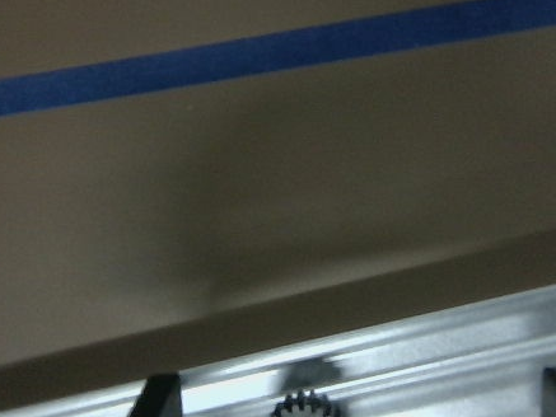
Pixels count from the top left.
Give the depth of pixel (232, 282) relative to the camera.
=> 6.4 in.
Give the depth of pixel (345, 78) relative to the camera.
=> 6.0 in.
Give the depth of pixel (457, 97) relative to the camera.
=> 5.9 in.
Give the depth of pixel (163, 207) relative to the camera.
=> 6.4 in.
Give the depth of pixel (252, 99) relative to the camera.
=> 6.2 in.
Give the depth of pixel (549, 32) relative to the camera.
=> 5.7 in.
